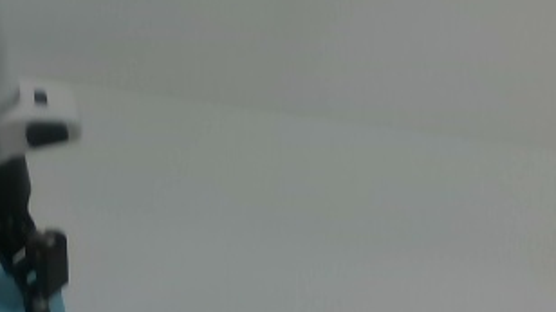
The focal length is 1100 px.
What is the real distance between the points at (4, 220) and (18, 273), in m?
0.05
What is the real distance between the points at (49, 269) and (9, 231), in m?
0.04
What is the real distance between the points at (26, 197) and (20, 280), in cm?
7.5
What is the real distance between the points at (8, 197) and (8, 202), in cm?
0.5
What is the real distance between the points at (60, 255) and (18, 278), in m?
0.04
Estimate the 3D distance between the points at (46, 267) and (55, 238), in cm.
2.4
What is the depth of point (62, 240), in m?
0.88
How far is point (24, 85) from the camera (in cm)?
85.8
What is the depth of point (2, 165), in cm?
85.4
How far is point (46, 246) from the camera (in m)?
0.87
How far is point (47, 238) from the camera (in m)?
0.88
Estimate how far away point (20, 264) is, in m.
0.91
